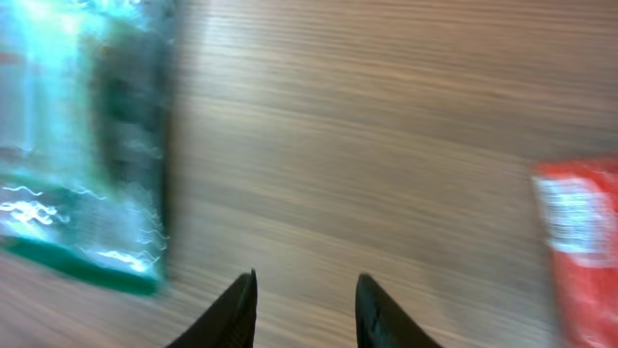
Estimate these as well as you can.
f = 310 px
Query: Exchanging the red stick packet located at 575,184 with the long green packet located at 87,48, does the red stick packet located at 575,184 travel toward the image's left or right side?
Result: Left.
Query: To crop away whatever lies beyond the long green packet located at 87,48, on the side opposite the red stick packet located at 575,184, which edge of the image would you trim, right or left?
Result: Left.
